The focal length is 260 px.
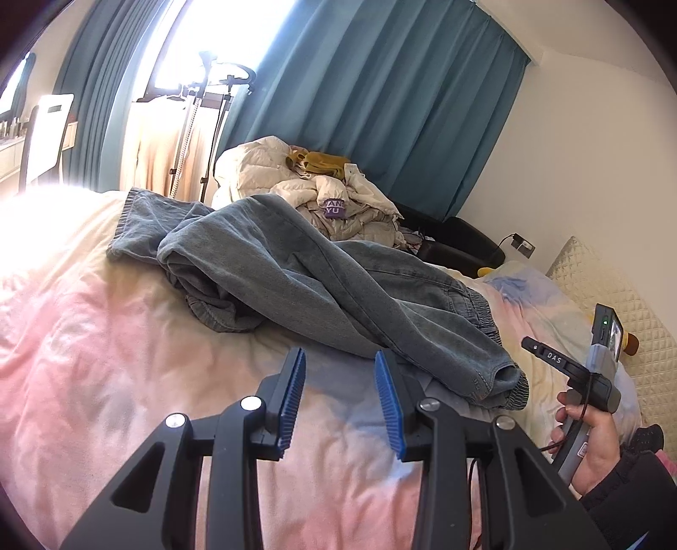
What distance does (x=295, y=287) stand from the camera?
0.31m

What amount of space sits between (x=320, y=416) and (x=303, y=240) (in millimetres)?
247

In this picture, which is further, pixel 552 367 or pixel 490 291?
pixel 490 291

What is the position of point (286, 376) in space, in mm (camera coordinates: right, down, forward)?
(-20, 34, 96)

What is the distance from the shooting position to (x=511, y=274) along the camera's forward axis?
3.177ft

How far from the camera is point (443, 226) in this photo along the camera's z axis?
1829 millimetres

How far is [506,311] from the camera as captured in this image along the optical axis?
780 mm

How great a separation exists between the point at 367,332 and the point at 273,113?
1.31 meters

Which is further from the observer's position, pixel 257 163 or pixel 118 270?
pixel 257 163

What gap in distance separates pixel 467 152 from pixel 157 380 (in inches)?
80.88

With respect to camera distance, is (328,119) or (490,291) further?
(328,119)

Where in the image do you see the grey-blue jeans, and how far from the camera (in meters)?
[321, 279], 0.373 meters

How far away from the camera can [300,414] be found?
25.6 centimetres

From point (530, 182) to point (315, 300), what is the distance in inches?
67.55

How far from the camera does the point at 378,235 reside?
3.796ft

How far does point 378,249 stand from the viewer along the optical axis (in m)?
0.52

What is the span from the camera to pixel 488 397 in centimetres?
36.8

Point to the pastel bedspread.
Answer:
[105,363]

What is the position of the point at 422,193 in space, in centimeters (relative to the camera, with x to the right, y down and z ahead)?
(59.8, -68.0, 168.7)
